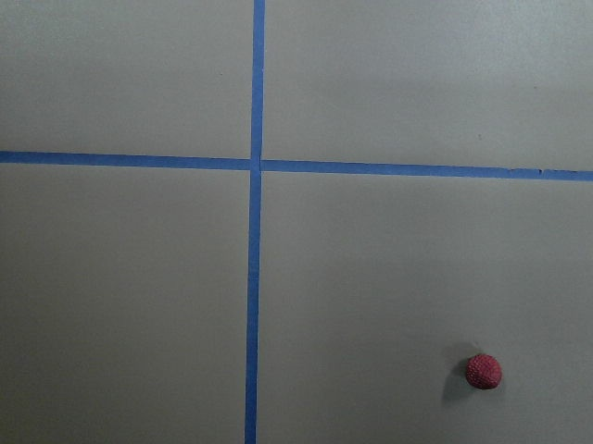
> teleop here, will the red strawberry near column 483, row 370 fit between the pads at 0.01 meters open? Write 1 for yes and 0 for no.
0
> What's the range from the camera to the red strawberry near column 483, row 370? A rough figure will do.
37 centimeters
